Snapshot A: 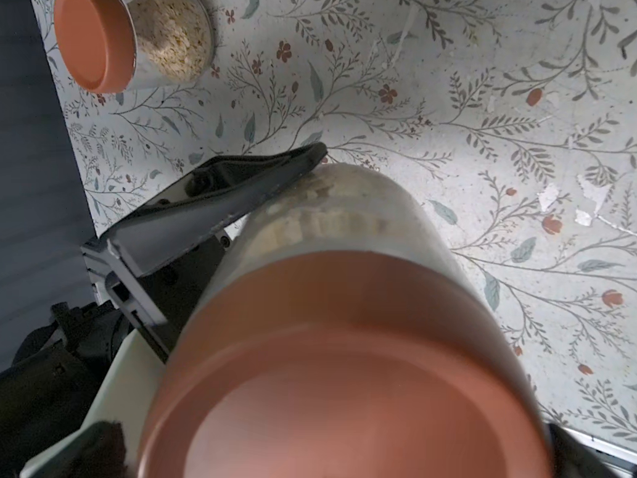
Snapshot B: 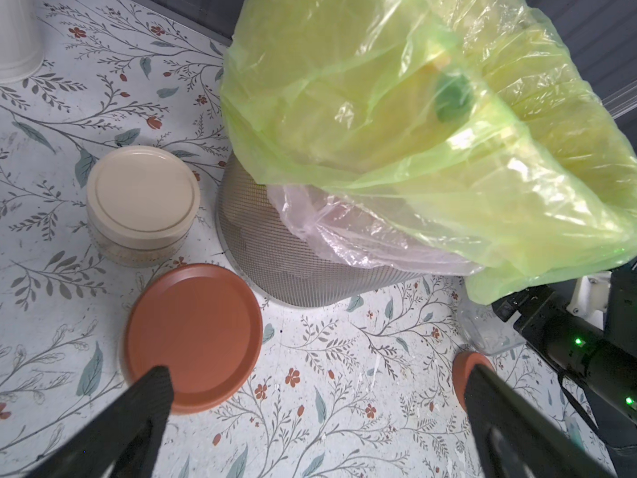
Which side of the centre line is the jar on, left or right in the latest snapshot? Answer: left
